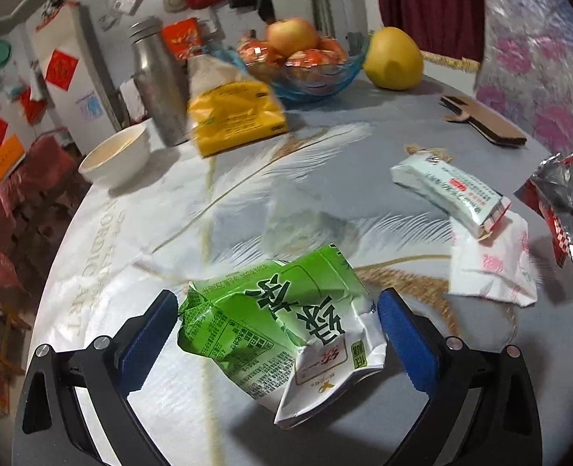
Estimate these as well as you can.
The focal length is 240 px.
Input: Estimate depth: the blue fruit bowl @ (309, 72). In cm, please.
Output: 30.1cm
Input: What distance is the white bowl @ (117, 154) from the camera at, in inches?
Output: 9.2in
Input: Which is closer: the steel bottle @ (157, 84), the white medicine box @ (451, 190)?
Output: the white medicine box
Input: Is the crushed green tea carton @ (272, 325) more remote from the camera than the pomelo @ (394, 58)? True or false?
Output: false
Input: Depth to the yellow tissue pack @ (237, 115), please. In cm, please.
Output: 28.6cm
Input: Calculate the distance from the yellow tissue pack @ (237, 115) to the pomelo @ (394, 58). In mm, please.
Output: 306mm
